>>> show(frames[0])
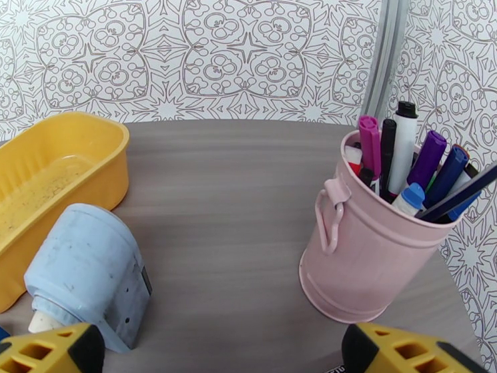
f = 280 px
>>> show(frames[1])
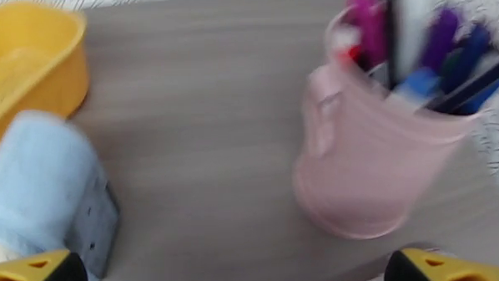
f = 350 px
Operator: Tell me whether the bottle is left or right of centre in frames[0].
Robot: left
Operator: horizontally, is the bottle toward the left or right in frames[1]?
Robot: left
